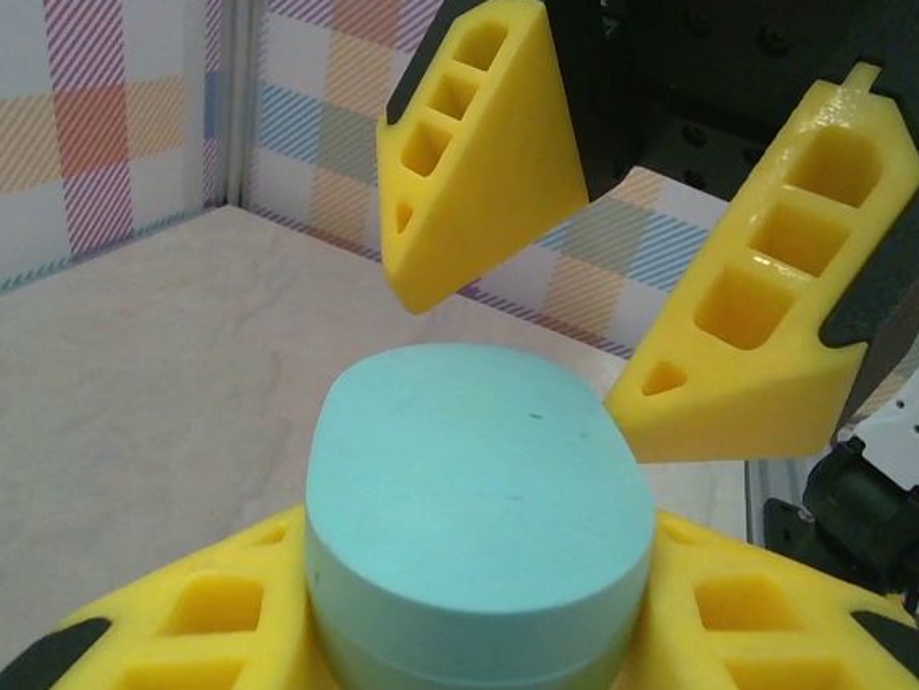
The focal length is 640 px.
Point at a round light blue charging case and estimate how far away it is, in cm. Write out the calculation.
Location: (478, 503)
Edges: (307, 518), (653, 518)
Apparent size = 653 - 307 = 346 px
Physical size ~ 3.5 cm
Distance from the camera = focal length * physical size / apparent size = 640 * 3.5 / 346 = 6.5 cm
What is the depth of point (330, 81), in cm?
80.5
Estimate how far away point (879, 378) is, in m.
0.09
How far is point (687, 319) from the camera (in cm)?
9.0
